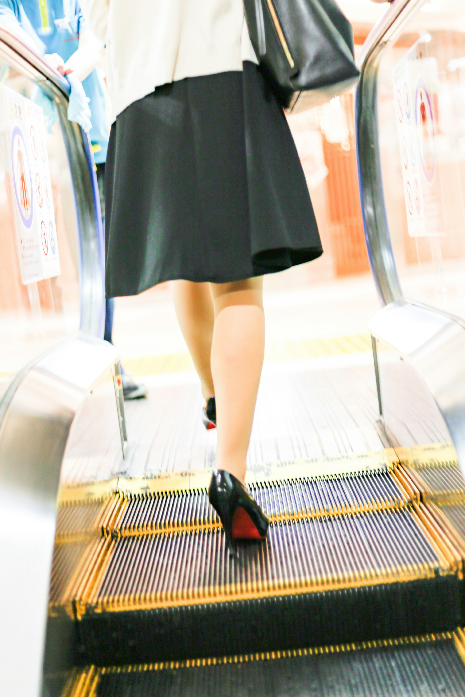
narrower than 1.2 m, the black flared skirt at <203, 185>?
yes
Give me the direct distance from the black flared skirt at <203, 185> to the white glove at <79, 104>. Report lengths in m. No need to be exact. Answer in a sentence.
The vector from the black flared skirt at <203, 185> to the white glove at <79, 104> has a length of 1.0 m.
Quick one: the white glove at <79, 104> or the black flared skirt at <203, 185>, which is farther out from the camera? Answer in a sentence.
Checking the black flared skirt at <203, 185> against the white glove at <79, 104>, the farther from the camera turns out to be the white glove.
